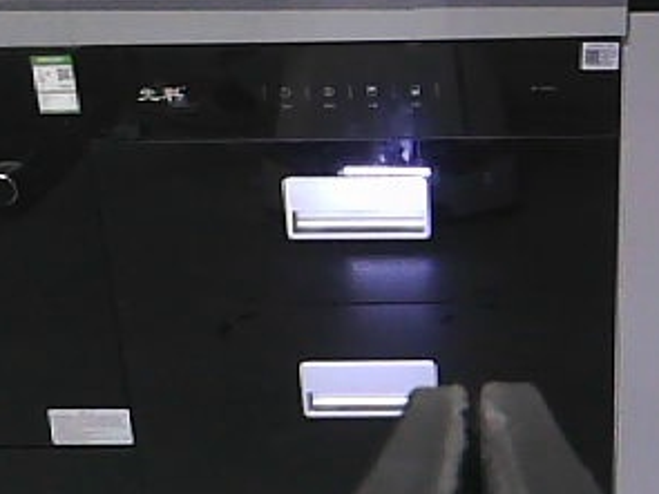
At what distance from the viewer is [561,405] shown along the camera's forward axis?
1316 millimetres

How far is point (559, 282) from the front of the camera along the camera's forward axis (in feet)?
4.092

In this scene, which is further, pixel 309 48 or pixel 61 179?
pixel 61 179

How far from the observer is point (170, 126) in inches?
48.86

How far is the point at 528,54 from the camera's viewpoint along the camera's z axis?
1.141 m

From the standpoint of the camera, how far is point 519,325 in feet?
4.193

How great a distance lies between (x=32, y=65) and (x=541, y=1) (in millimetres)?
548

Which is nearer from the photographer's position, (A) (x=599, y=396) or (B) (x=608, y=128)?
(B) (x=608, y=128)

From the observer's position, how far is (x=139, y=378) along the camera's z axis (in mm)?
1389

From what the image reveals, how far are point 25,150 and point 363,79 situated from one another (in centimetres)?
38.6

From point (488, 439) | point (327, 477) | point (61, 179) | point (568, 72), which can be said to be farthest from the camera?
point (327, 477)

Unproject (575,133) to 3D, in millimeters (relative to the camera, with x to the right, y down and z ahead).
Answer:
(263, -122, 1167)

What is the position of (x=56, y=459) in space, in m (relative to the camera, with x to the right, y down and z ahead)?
(-0.333, 0.262, 1.456)

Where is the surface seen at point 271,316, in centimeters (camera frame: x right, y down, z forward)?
(-6.7, 8.1, 132.5)

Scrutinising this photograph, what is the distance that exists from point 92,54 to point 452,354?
0.524 m

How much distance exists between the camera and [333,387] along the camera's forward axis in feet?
4.446

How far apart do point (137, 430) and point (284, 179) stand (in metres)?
0.391

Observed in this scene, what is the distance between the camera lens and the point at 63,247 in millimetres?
1323

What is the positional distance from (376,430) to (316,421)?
7.4cm

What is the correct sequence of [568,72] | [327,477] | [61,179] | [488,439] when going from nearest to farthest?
[488,439], [568,72], [61,179], [327,477]

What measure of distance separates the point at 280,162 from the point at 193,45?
6.12 inches

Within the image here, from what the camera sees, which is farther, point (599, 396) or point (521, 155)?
point (599, 396)

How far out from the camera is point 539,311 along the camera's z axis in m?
1.267
